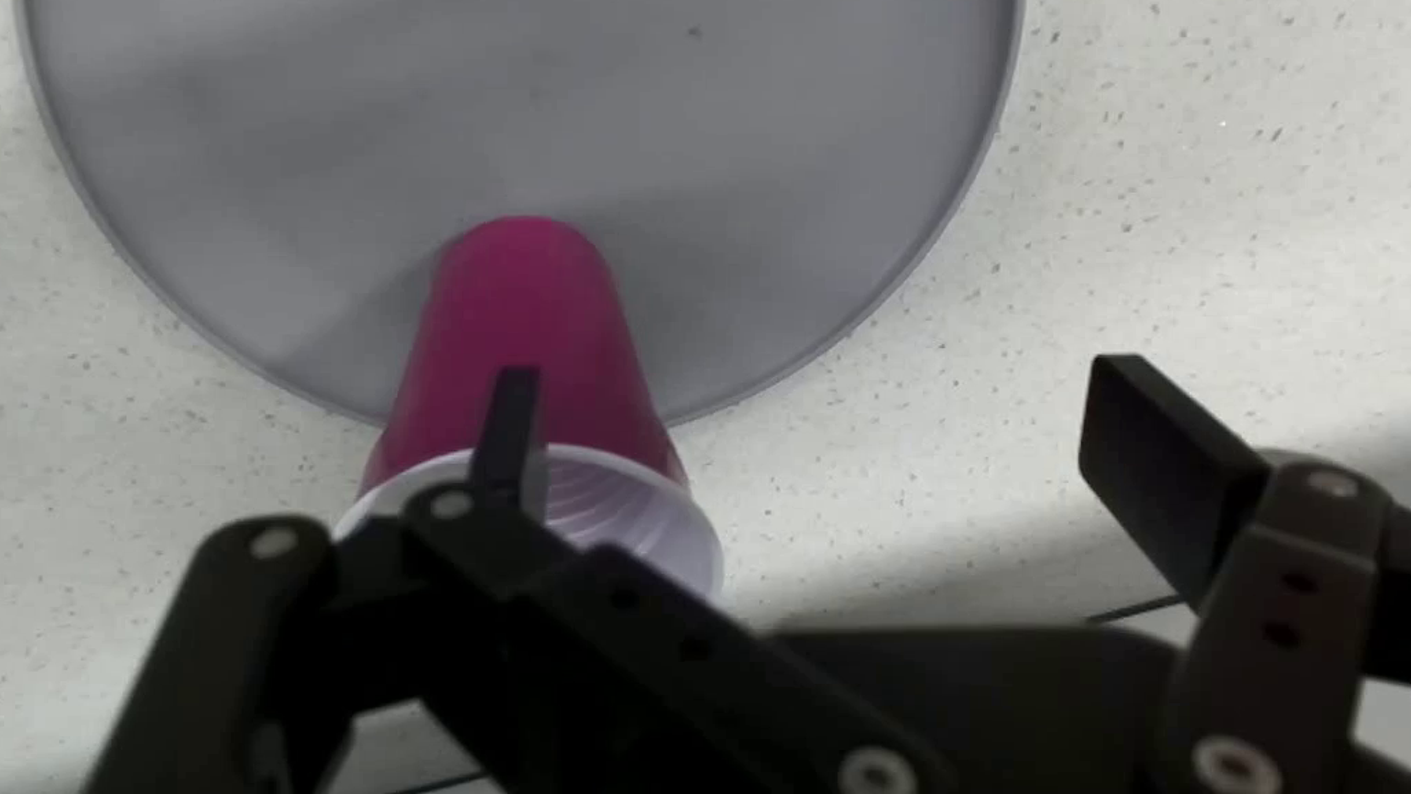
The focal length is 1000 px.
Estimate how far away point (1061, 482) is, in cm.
41.0
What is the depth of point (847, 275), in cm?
33.0
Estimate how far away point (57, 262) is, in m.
0.31
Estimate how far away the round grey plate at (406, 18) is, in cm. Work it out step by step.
Actual span ≈ 26.5 cm
Edge pixels: (46, 112), (996, 112)
Span in pixels = 996 − 46 = 950 px
Depth = focal length × actual span / span in pixels = 1000 × 26.5 / 950 = 27.9 cm
